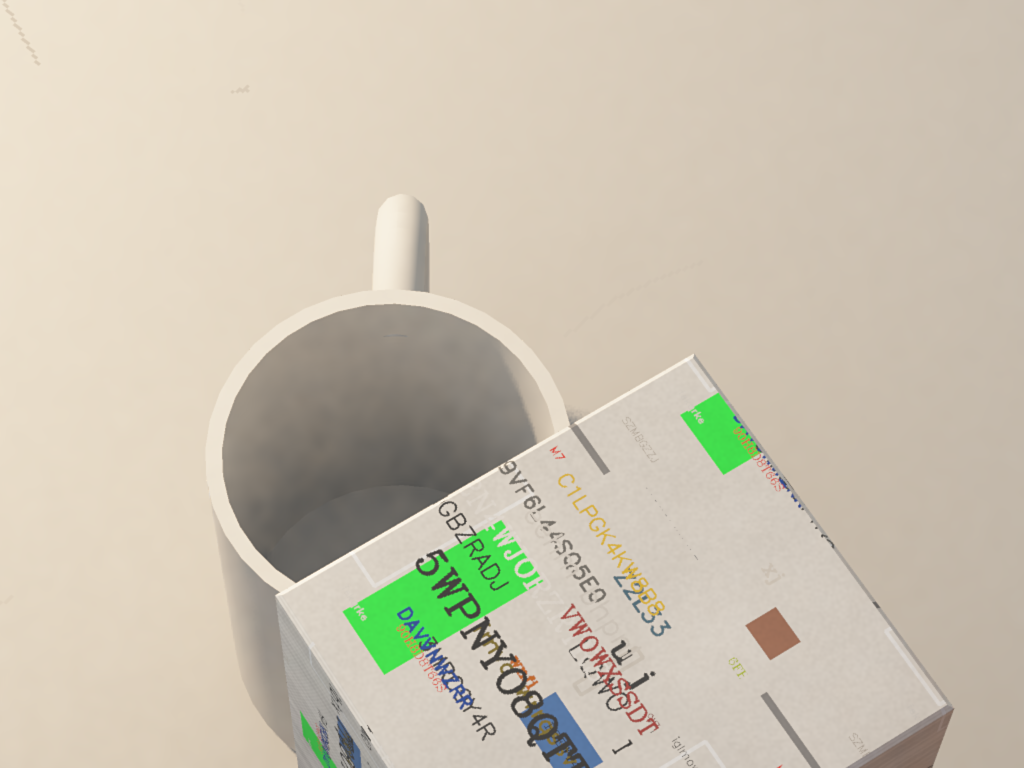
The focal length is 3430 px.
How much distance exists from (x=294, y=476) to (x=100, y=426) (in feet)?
0.18

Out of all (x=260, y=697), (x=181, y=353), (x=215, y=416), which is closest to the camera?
(x=215, y=416)

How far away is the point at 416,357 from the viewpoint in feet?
2.15

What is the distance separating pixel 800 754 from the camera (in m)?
0.48

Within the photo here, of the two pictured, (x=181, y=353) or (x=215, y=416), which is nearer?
(x=215, y=416)

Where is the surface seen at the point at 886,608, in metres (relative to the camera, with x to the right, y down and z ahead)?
(0.077, 0.046, 0.703)

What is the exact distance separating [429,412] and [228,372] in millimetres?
66

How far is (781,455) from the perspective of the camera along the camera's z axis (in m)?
0.72

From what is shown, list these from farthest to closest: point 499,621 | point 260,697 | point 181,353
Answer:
point 181,353
point 260,697
point 499,621

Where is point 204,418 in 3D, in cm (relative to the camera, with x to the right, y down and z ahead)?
(-6.5, 0.7, 72.0)

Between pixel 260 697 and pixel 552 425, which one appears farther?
pixel 260 697

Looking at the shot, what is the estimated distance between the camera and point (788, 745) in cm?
48.0

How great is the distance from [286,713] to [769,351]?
0.14m

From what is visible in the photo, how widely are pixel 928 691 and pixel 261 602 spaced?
17.4cm

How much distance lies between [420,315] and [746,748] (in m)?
0.18

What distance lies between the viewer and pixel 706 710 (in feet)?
1.58

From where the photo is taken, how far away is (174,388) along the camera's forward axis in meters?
0.72

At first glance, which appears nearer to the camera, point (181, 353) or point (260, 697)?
point (260, 697)

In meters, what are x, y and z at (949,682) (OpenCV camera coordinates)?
(0.089, 0.061, 0.697)

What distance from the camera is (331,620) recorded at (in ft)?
1.60

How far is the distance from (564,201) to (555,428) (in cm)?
12.9

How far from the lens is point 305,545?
2.308 ft

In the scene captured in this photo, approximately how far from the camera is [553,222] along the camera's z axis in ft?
2.43
